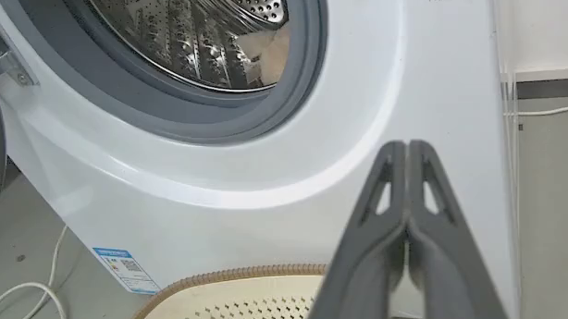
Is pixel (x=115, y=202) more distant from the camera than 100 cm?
nope
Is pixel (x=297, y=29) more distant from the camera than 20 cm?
yep
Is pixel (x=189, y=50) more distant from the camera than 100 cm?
nope
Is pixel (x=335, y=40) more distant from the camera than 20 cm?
yep
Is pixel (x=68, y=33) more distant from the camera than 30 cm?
yep
